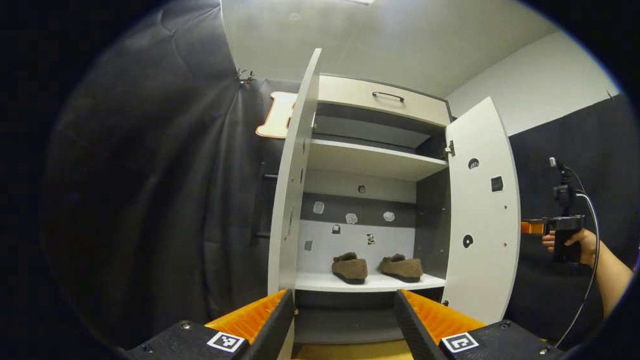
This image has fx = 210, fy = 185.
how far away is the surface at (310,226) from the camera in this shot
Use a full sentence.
The surface at (310,226) lies at roughly 74 centimeters from the camera.
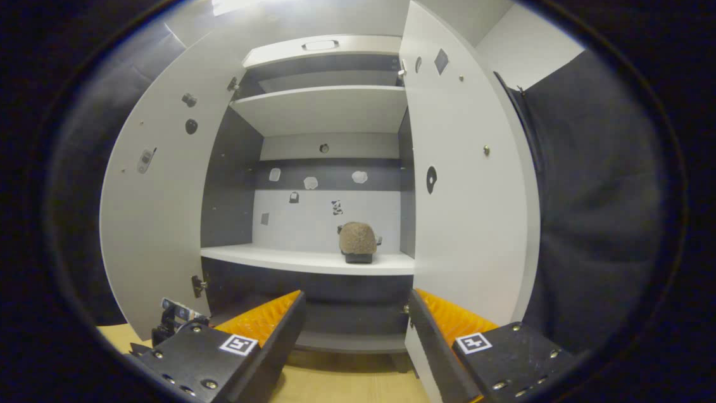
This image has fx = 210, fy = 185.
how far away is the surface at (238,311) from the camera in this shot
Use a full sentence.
The surface at (238,311) lies at roughly 39 centimeters from the camera.
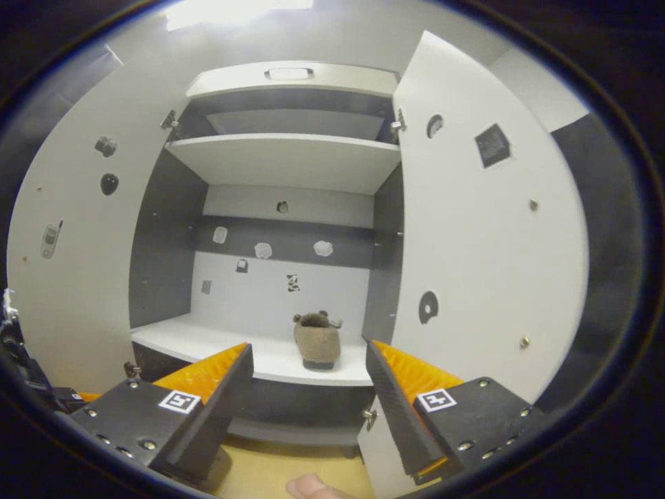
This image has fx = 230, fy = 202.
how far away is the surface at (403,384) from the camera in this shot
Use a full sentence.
The surface at (403,384) lies at roughly 9 centimeters from the camera.
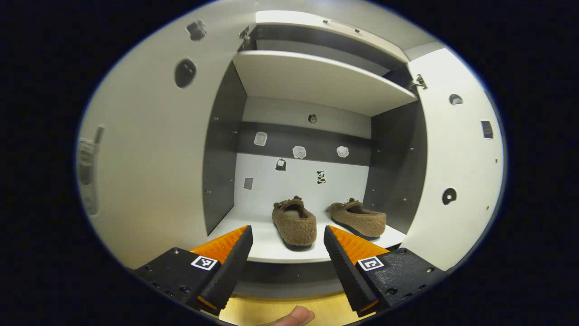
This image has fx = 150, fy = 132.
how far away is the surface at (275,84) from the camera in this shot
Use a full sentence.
The surface at (275,84) lies at roughly 35 centimeters from the camera.
